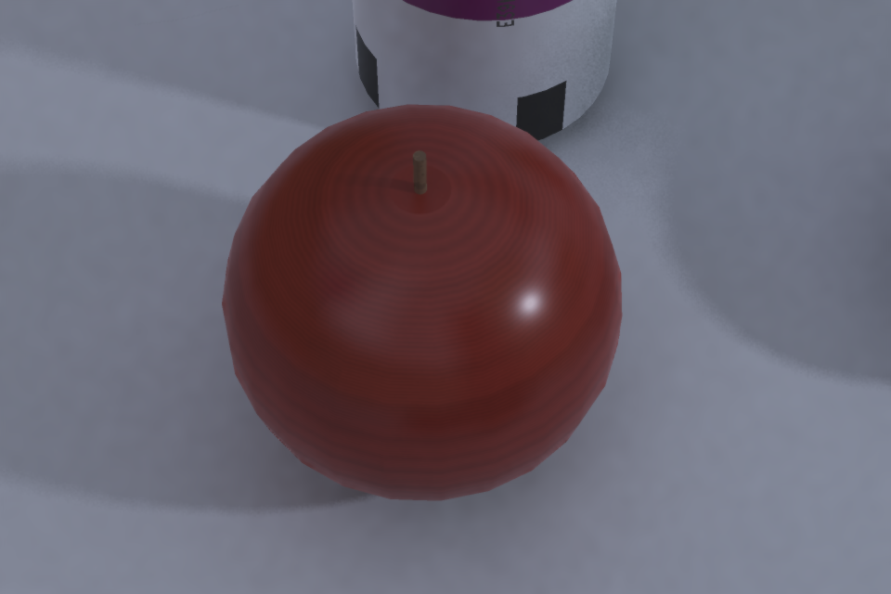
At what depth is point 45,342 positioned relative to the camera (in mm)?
412

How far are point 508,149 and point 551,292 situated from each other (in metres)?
0.032

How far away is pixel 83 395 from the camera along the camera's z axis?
403 millimetres

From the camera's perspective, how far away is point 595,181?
43.9 centimetres

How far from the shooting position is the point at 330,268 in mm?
335

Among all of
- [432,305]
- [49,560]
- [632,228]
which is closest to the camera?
[432,305]

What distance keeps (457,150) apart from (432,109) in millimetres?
17

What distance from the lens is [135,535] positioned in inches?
15.08

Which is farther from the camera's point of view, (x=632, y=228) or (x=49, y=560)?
(x=632, y=228)

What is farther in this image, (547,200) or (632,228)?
(632,228)

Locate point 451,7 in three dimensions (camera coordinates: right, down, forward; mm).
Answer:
(1, -66, 397)

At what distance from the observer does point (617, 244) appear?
0.428m

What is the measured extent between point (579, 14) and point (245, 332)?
119 mm

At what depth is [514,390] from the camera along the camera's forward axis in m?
0.337

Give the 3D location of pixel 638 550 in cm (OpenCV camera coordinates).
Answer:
(4.2, 5.5, 38.1)

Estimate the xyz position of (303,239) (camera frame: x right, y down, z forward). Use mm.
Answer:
(-27, -11, 339)

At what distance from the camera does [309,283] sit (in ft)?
1.101

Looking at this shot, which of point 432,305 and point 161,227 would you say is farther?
point 161,227

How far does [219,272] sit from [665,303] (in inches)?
4.23

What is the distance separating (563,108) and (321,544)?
4.99 inches

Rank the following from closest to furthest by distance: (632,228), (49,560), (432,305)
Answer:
(432,305), (49,560), (632,228)

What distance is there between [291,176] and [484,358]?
0.056 m

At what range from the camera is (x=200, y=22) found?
1.542 ft
